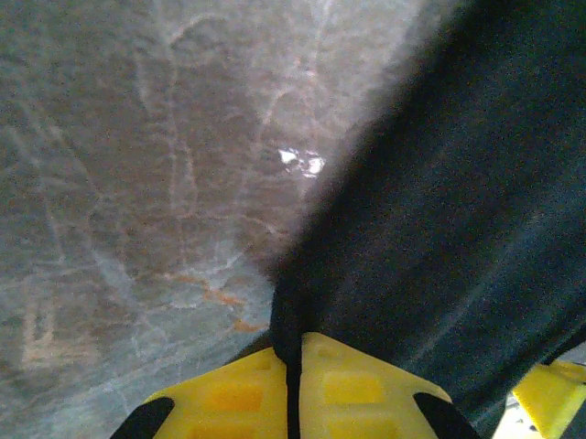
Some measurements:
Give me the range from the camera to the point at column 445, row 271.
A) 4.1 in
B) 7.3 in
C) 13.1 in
A)
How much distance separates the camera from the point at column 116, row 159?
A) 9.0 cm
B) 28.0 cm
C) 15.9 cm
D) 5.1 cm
D)
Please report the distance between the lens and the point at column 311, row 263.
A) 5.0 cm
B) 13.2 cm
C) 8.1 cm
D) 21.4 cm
C)
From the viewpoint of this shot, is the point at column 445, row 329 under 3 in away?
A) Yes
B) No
B)
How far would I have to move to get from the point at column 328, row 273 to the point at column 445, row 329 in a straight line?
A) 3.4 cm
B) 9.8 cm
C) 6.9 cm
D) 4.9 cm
C)
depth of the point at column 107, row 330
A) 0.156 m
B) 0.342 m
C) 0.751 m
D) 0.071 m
D)
